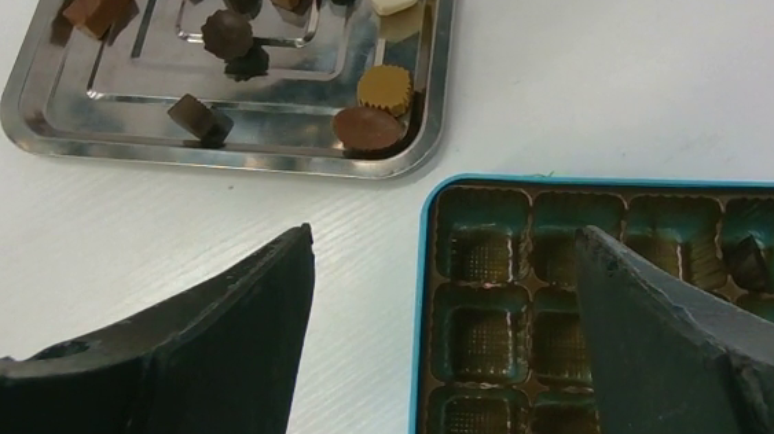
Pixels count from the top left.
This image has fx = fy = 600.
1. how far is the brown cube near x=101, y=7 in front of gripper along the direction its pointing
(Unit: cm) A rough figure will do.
22cm in the pointing direction.
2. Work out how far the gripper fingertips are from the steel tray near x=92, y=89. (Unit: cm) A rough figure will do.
Around 30cm to the steel tray near x=92, y=89.
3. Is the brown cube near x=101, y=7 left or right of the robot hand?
Left, judging by the image.
